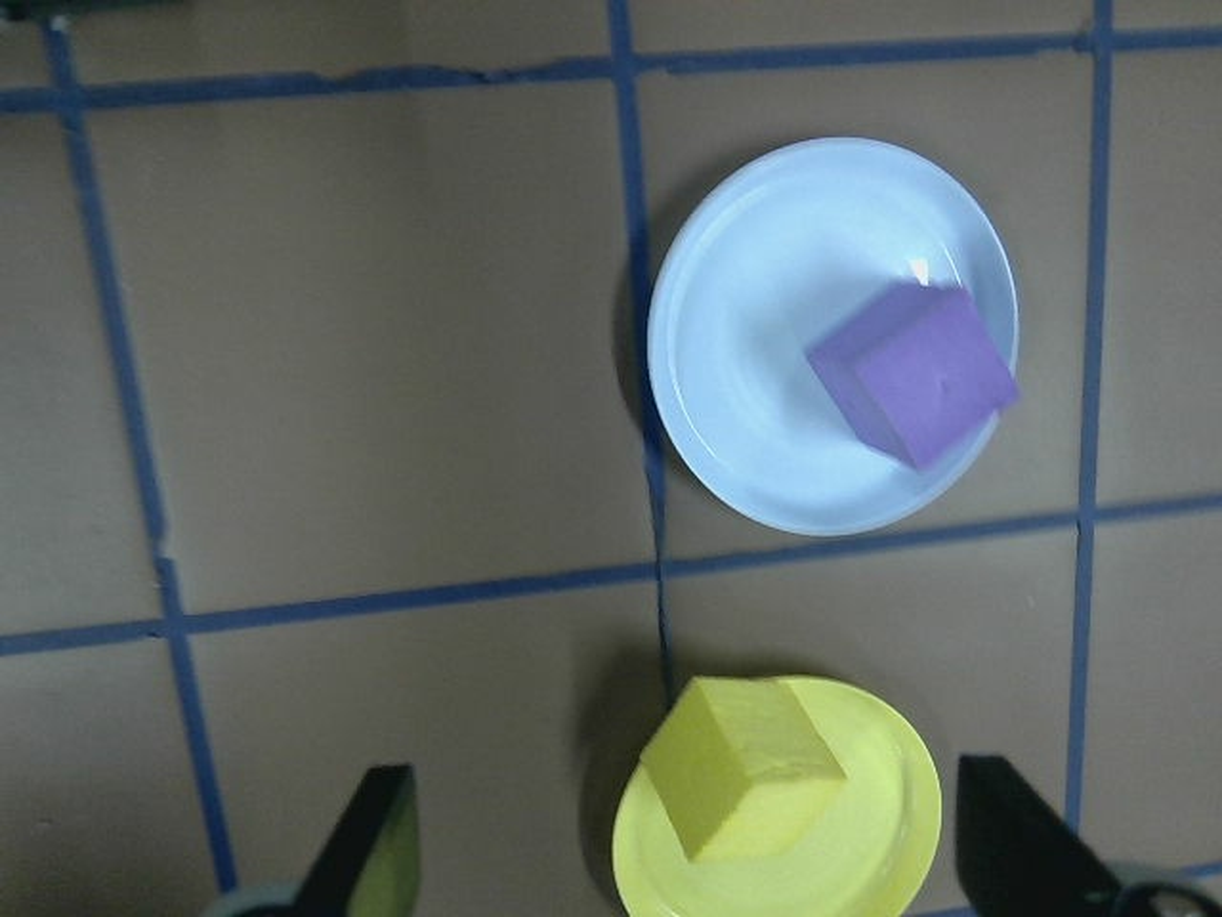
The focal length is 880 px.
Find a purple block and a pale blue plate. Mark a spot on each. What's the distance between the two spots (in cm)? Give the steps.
Purple block: pixel (913, 375), depth ≈ 39.4 cm
Pale blue plate: pixel (736, 363), depth ≈ 43.6 cm
Offset in the image plane ≈ 7.4 cm
Depth offset = 43.6 - 39.4 = 4.2 cm
Total distance = √(offset in the image plane² + depth offset²) = √(7.4² + 4.2²) = 8.5 cm
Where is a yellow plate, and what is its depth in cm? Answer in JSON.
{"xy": [883, 837], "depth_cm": 50.7}
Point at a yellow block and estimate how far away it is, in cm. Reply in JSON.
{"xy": [743, 767], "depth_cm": 40.0}
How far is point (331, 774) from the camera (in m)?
0.459
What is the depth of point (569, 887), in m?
0.493
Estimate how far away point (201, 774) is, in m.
0.449
